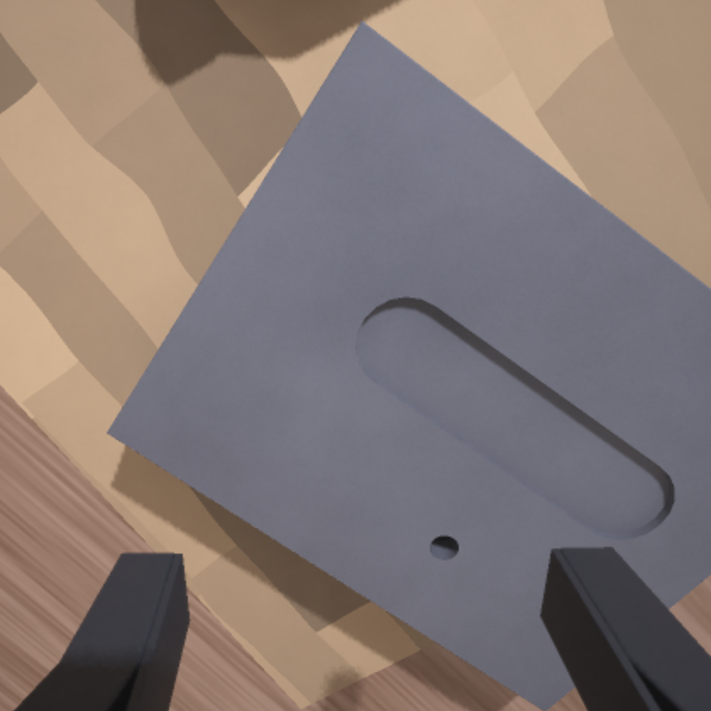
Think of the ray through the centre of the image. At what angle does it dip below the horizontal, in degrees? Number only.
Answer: 73
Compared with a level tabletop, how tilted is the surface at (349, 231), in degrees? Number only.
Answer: 0
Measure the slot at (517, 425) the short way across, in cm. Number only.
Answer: 3.0
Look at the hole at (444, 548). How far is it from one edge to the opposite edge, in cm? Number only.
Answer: 1.0
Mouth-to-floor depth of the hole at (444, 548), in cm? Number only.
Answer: 1.1
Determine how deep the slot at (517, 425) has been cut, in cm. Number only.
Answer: 0.4
